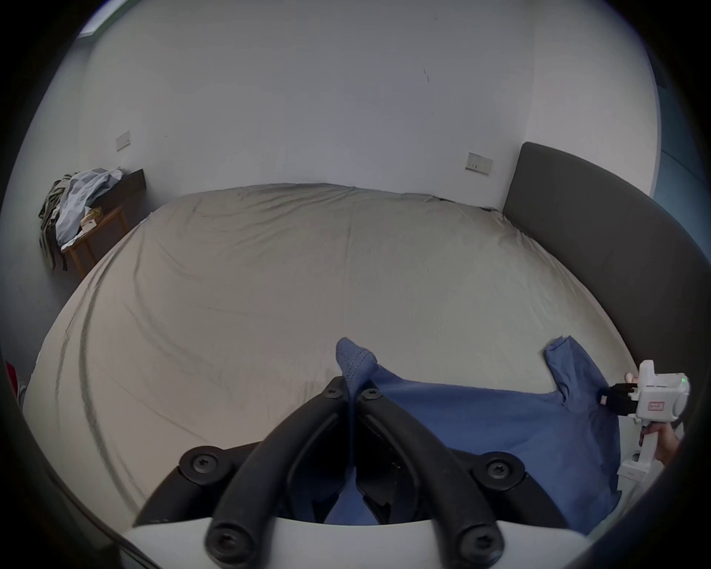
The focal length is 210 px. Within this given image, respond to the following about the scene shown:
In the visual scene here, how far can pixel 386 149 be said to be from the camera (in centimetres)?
86.8

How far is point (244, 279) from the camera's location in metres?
0.40

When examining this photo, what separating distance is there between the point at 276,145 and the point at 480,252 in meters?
0.98

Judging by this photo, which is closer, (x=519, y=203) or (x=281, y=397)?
(x=281, y=397)

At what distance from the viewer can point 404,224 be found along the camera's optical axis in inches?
26.99

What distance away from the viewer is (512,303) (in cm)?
43.0

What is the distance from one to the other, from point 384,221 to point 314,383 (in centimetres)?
56.9

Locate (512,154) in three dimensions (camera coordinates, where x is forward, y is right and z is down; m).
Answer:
(0.832, 0.899, -0.754)

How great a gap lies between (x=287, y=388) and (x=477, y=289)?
45.3cm

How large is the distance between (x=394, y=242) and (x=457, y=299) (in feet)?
0.81

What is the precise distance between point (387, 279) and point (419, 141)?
0.83 metres

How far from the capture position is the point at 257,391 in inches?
9.46

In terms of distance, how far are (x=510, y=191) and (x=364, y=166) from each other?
86.8 cm

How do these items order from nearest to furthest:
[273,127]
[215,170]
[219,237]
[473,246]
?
[219,237] < [473,246] < [273,127] < [215,170]

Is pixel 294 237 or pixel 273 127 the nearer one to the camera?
pixel 294 237

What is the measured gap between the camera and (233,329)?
0.31 m

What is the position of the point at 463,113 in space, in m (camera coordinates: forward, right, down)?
(0.725, 0.535, -0.855)

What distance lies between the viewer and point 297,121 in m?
0.75

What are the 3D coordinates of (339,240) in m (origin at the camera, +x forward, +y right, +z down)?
(0.555, -0.045, -0.121)

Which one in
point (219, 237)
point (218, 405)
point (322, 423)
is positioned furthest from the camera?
point (219, 237)

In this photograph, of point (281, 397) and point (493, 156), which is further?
point (493, 156)

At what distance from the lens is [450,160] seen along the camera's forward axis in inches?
35.36

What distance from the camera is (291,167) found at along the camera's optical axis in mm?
898
